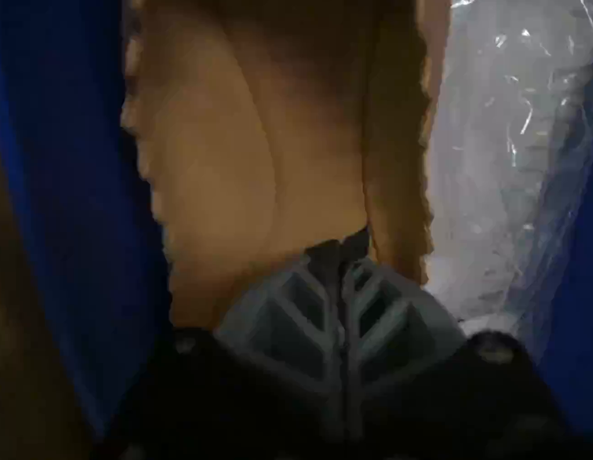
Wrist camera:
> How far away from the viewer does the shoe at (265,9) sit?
~0.101 m
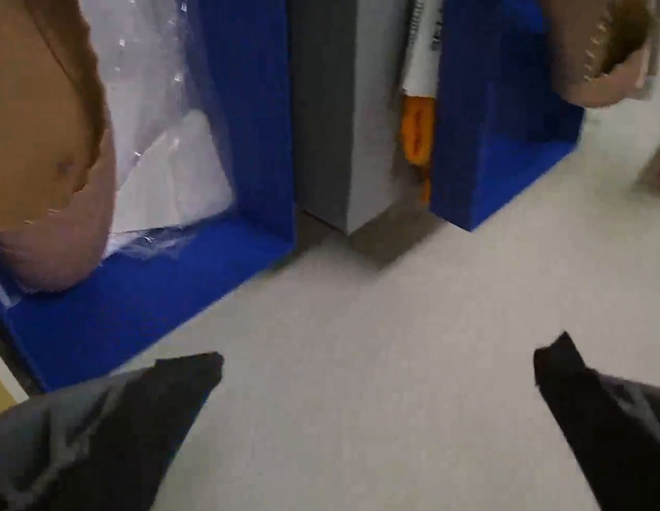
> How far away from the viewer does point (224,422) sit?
~0.309 m
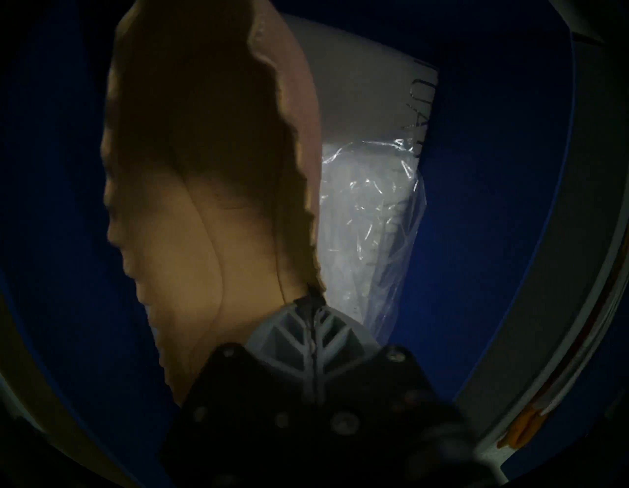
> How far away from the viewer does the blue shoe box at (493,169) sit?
~0.087 m
